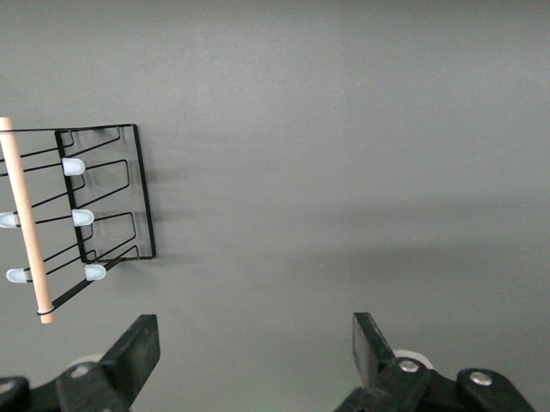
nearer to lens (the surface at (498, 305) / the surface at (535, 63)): the surface at (535, 63)
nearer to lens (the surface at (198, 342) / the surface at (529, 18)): the surface at (529, 18)
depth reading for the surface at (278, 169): 20.6 inches
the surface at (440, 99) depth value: 19.2 inches
